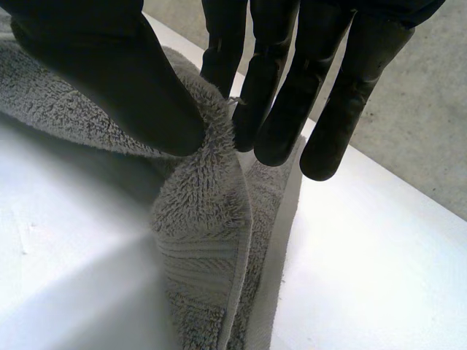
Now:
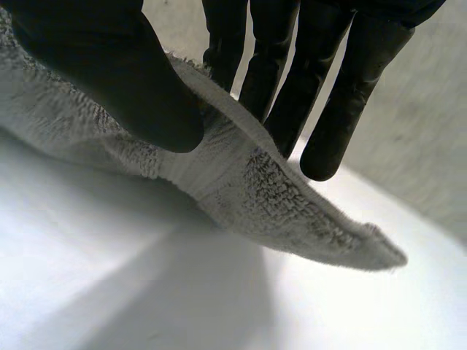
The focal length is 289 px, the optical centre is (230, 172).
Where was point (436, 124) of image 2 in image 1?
out of view
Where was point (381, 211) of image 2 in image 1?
[459, 238]
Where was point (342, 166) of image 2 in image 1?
[409, 186]
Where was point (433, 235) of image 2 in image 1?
out of view
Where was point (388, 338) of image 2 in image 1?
out of view
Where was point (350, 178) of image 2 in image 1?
[420, 199]
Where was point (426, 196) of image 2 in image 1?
out of view
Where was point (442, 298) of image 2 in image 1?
out of view
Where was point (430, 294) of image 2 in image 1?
out of view
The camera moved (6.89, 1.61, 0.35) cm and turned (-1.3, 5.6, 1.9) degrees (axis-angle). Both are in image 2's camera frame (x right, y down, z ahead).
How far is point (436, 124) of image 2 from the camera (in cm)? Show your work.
In image 1: out of view, so can't triangulate
Depth by eye ≈ 52.9 cm
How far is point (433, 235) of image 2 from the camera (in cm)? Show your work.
In image 1: out of view, so can't triangulate
Depth by eye ≈ 53.2 cm
